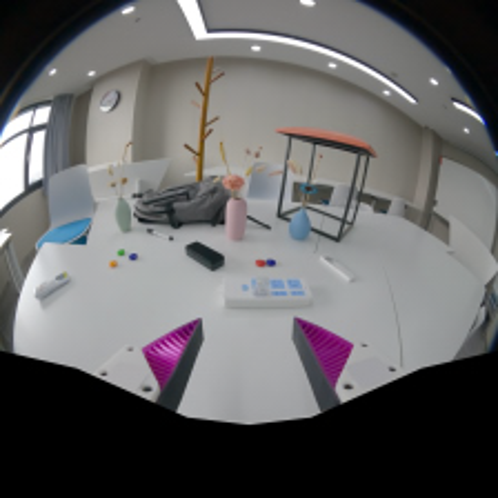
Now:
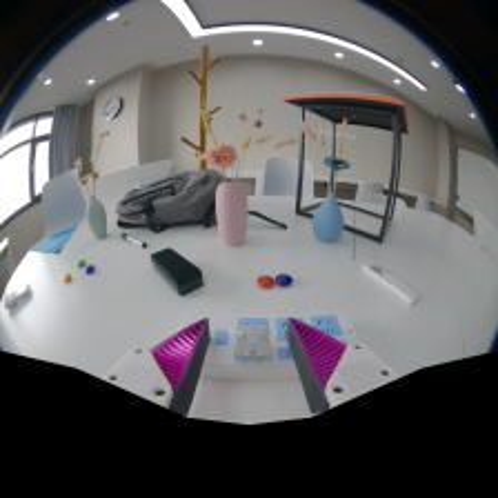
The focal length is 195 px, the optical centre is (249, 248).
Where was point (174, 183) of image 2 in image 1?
[188, 190]
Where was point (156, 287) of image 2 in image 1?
[193, 266]
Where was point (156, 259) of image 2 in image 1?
[192, 248]
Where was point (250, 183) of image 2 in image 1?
hidden
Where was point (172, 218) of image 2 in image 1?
[187, 218]
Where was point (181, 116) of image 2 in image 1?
[174, 114]
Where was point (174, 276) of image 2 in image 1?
[208, 259]
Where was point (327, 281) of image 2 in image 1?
[296, 264]
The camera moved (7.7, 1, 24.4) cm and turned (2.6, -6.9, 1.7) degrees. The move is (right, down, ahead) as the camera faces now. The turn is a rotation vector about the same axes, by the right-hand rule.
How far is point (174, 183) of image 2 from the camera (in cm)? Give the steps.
In image 1: (188, 190)
Lens distortion: too large to triangulate
Estimated depth ≈ 59.9 cm
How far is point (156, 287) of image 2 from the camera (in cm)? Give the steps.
In image 1: (193, 266)
Lens distortion: too large to triangulate
Estimated depth ≈ 32.8 cm
